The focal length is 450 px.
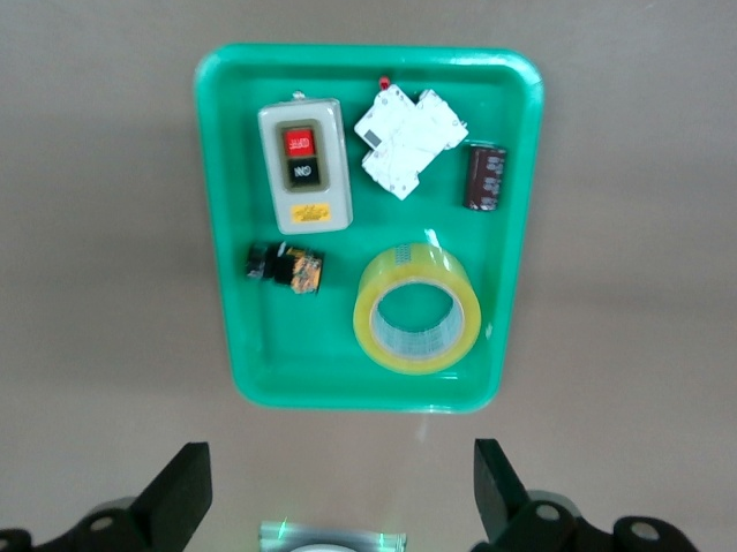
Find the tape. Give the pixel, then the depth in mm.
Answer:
(416, 309), 439 mm

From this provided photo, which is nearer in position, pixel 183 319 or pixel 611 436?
pixel 183 319

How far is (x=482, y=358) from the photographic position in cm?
43.9

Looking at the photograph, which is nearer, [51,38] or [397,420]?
[51,38]

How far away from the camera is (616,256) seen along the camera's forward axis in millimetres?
410

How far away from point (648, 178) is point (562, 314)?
0.14 meters

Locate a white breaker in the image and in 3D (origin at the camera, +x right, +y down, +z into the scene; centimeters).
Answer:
(403, 141), at (2.6, -10.2, 34.0)

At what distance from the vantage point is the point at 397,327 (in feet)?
1.46

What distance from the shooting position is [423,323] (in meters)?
0.45

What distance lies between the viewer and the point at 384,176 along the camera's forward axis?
35.2cm

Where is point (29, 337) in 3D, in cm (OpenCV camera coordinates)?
(-35.4, 6.4, 46.5)

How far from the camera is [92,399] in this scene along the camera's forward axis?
49.6 cm

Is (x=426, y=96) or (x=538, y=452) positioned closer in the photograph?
(x=426, y=96)

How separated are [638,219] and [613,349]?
0.453 ft

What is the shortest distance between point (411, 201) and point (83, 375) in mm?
398

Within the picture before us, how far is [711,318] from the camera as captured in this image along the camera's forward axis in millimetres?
433

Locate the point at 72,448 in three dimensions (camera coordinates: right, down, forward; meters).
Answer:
(-0.353, 0.206, 0.529)

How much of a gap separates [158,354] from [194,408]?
7.6cm

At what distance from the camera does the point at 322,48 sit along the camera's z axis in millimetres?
331
